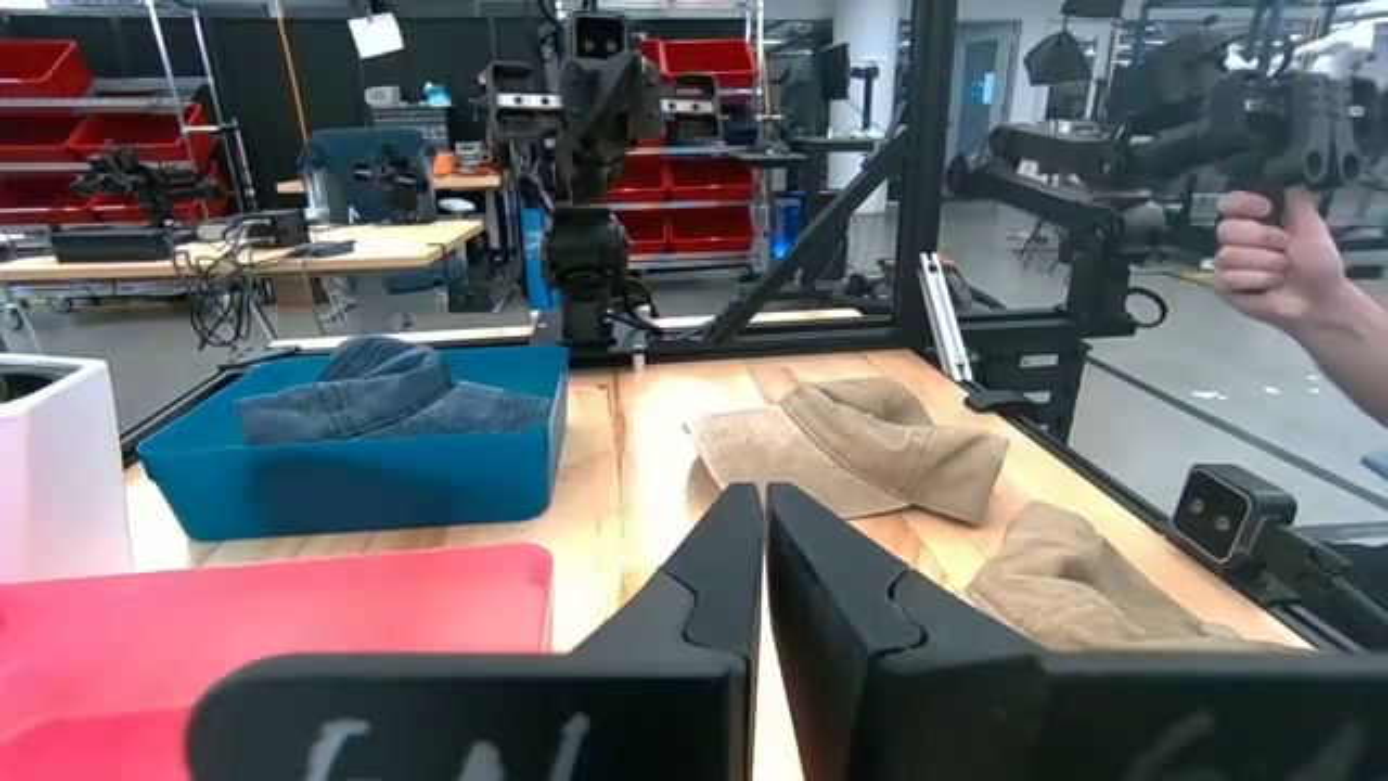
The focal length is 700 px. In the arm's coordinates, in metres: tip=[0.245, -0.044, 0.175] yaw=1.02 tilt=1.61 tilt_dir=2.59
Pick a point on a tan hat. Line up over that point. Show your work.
Tan hat: pixel (851, 443)
Spot straight below the gripper: below the image
Gap right in the image ≈ 0.093 m
Gap up in the image ≈ 0.357 m
Image right, in the arm's axes = (cos(yaw), sin(yaw)) = (cos(1.02), sin(1.02)) = (0.523, 0.852)
Image up, in the arm's axes = (-sin(yaw), cos(yaw)) = (-0.852, 0.523)
Move = gap right * image right + gap up * image up = 0.093 * (0.523, 0.852) + 0.357 * (-0.852, 0.523) = (-0.256, 0.266) m
Target = tip + move = (0.245, -0.044) + (-0.256, 0.266) = (-0.011, 0.222) m
Length of the move = sqrt((-0.256)^2 + 0.266^2) = 0.369 m
Lined up already (within 0.02 m)? 0.369 >= 0.02, so no
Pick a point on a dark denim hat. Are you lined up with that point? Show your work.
Dark denim hat: pixel (387, 391)
Spot straight below the gripper: below the image
Gap right in the image ≈ -0.231 m
Gap up in the image ≈ 0.368 m
Image right, in the arm's axes = (cos(yaw), sin(yaw)) = (cos(1.02), sin(1.02)) = (0.523, 0.852)
Image up, in the arm's axes = (-sin(yaw), cos(yaw)) = (-0.852, 0.523)
Move = gap right * image right + gap up * image up = -0.231 * (0.523, 0.852) + 0.368 * (-0.852, 0.523) = (-0.434, -0.004) m
Target = tip + move = (0.245, -0.044) + (-0.434, -0.004) = (-0.189, -0.048) m
Length of the move = sqrt((-0.434)^2 + (-0.004)^2) = 0.434 m
Lined up (within 0.02 m)? 0.434 >= 0.02, so no
